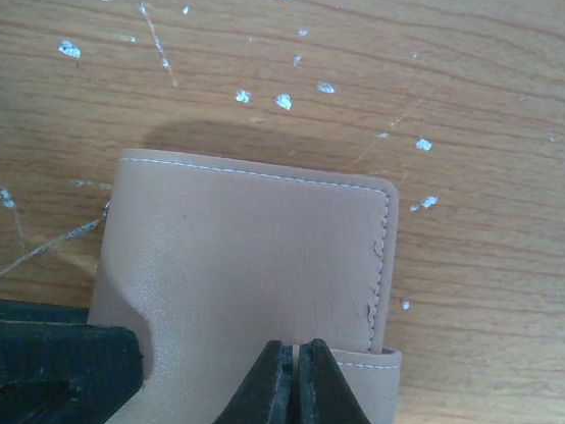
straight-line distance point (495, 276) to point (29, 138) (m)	0.146
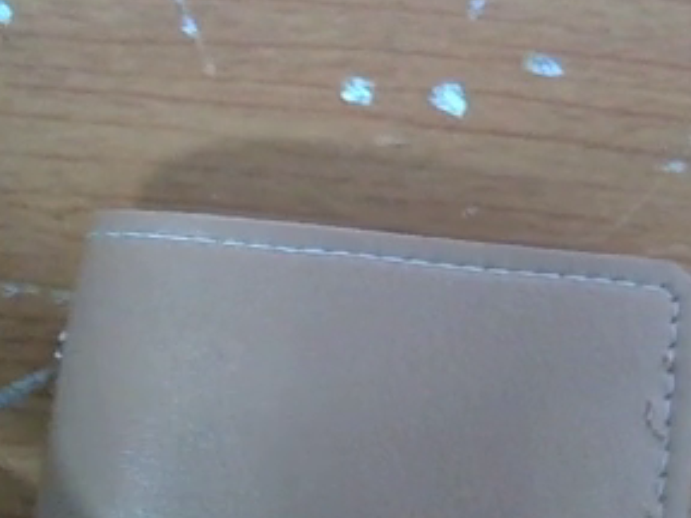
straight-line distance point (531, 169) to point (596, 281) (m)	0.025
